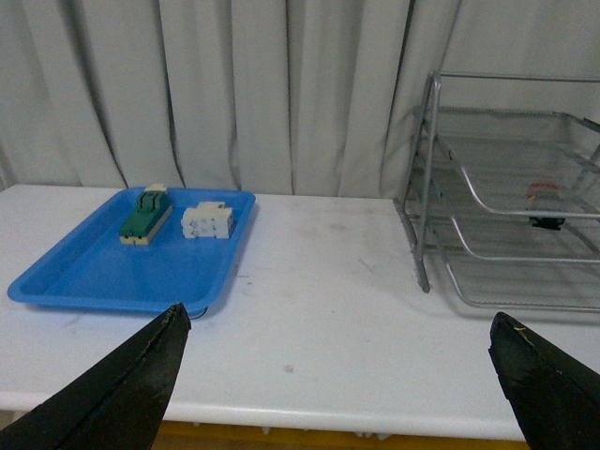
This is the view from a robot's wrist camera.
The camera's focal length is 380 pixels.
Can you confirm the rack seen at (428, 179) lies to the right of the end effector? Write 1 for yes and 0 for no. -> 1
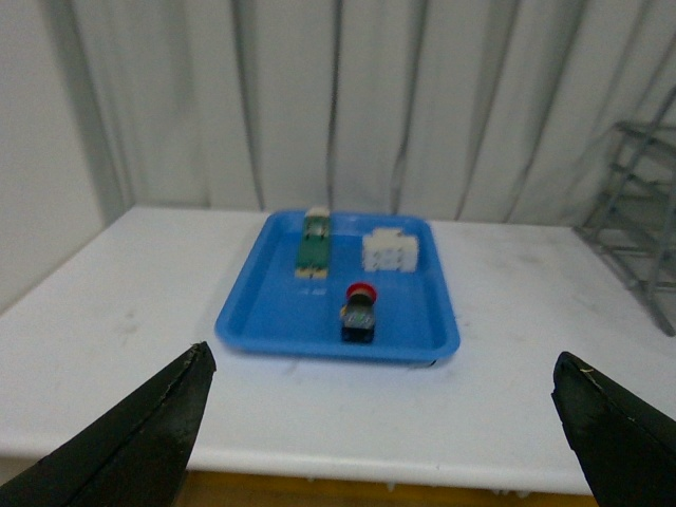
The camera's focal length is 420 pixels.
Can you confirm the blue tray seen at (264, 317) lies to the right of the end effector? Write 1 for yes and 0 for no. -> 0
